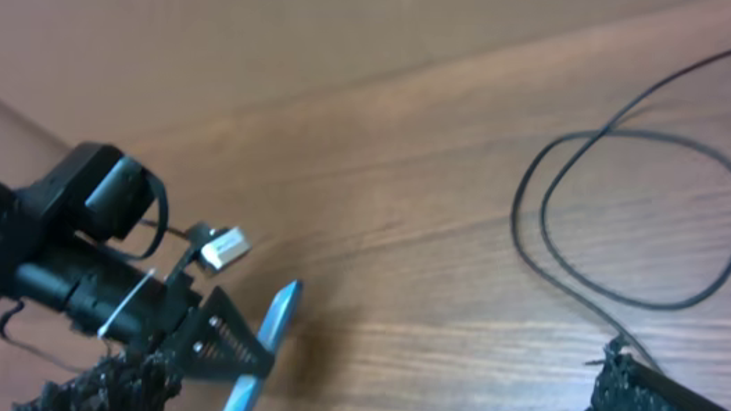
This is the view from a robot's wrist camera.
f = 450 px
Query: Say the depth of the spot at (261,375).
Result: 360 mm
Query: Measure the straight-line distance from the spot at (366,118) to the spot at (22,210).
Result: 429 mm
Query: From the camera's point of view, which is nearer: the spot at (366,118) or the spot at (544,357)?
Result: The spot at (544,357)
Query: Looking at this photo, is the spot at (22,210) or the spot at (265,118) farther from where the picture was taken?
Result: The spot at (265,118)
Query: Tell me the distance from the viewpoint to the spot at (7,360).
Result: 732 mm
